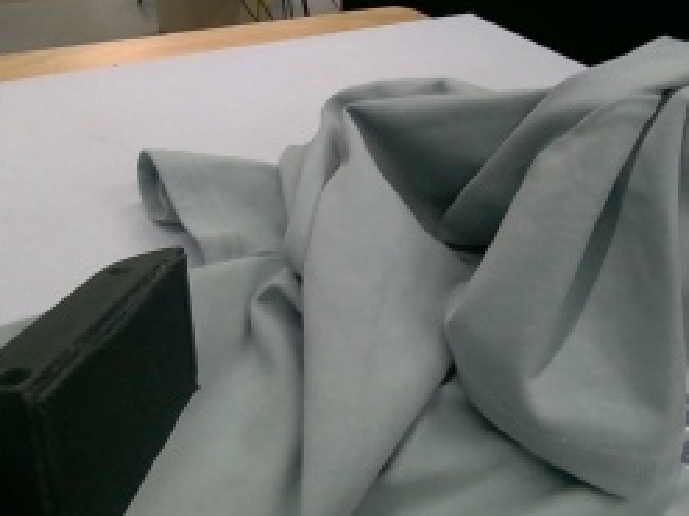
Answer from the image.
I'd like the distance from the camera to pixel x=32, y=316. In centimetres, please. Maybe 25.1 cm.
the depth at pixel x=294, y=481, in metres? It's 0.200 m away.
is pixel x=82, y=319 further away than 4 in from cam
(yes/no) No
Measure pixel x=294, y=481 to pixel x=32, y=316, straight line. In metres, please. roughly 0.128 m
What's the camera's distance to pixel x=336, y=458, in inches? Depth: 6.9 in.
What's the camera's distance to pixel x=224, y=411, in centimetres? Looks like 22.0 cm.
